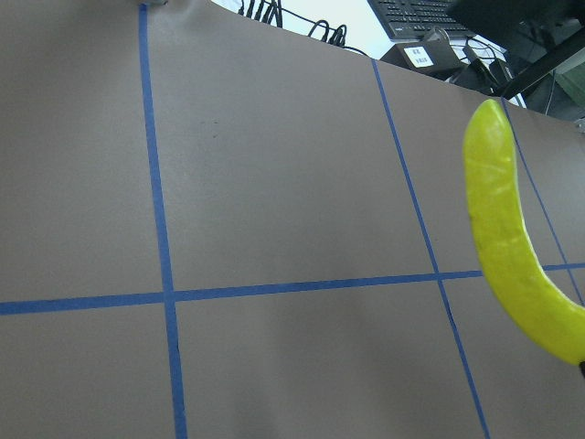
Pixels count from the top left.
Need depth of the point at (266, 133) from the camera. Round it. 54 centimetres
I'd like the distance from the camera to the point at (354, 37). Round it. 94 centimetres
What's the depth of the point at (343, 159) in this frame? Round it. 60 centimetres
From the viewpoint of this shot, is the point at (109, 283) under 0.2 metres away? no
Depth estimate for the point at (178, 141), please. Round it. 47 centimetres
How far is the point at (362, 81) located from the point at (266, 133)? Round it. 25 centimetres
